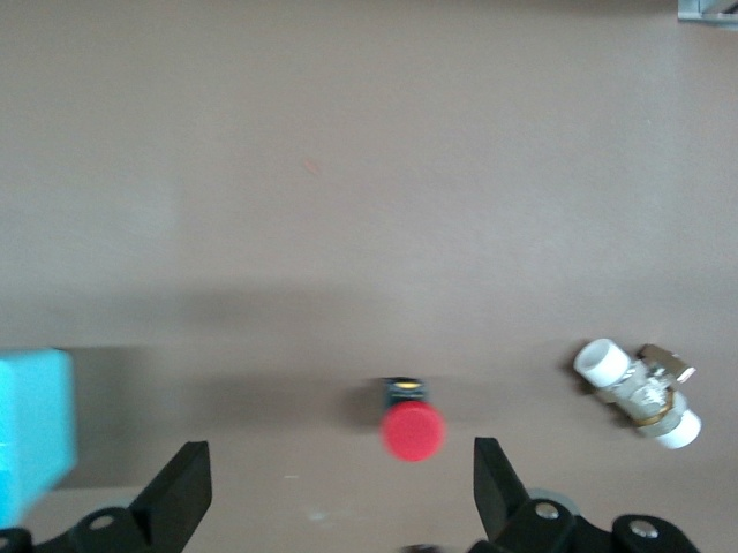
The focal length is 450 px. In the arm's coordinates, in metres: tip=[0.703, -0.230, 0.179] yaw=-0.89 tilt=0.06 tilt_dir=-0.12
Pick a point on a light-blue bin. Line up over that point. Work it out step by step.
Light-blue bin: at (34, 432)
Going straight down, the gripper lands at: (350, 346)
Offset right in the picture ≈ -0.218 m
Offset up in the picture ≈ -0.045 m
Picture right, in the arm's axes = (cos(yaw), sin(yaw)) = (cos(-0.89), sin(-0.89)) = (0.629, -0.777)
Picture up, in the arm's axes = (-sin(yaw), cos(yaw)) = (0.777, 0.629)
Move = offset right × picture right + offset up × picture up = -0.218 × (0.629, -0.777) + (-0.045) × (0.777, 0.629) = (-0.172, 0.141) m
New position = tip + move = (0.703, -0.230) + (-0.172, 0.141) = (0.531, -0.089) m
Distance to move = √((-0.172)² + 0.141²) = 0.222 m
Already lined up (within 0.02 m)? 0.222 ≥ 0.02, so no
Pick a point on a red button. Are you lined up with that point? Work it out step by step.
Red button: at (409, 424)
Going straight down, the gripper lands at: (350, 346)
Offset right in the picture ≈ 0.039 m
Offset up in the picture ≈ -0.039 m
Picture right, in the arm's axes = (cos(yaw), sin(yaw)) = (cos(-0.89), sin(-0.89)) = (0.629, -0.777)
Picture up, in the arm's axes = (-sin(yaw), cos(yaw)) = (0.777, 0.629)
Move = offset right × picture right + offset up × picture up = 0.039 × (0.629, -0.777) + (-0.039) × (0.777, 0.629) = (-0.006, -0.055) m
New position = tip + move = (0.703, -0.230) + (-0.006, -0.055) = (0.697, -0.285) m
Distance to move = √((-0.006)² + (-0.055)²) = 0.055 m
Lined up (within 0.02 m)? 0.055 ≥ 0.02, so no
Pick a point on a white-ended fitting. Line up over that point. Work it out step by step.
White-ended fitting: at (638, 396)
Going straight down, the gripper lands at: (350, 346)
Offset right in the picture ≈ 0.225 m
Offset up in the picture ≈ -0.040 m
Picture right, in the arm's axes = (cos(yaw), sin(yaw)) = (cos(-0.89), sin(-0.89)) = (0.629, -0.777)
Picture up, in the arm's axes = (-sin(yaw), cos(yaw)) = (0.777, 0.629)
Move = offset right × picture right + offset up × picture up = 0.225 × (0.629, -0.777) + (-0.040) × (0.777, 0.629) = (0.110, -0.200) m
New position = tip + move = (0.703, -0.230) + (0.110, -0.200) = (0.813, -0.430) m
Distance to move = √(0.110² + (-0.200)²) = 0.228 m
Already lined up (within 0.02 m)? 0.228 ≥ 0.02, so no
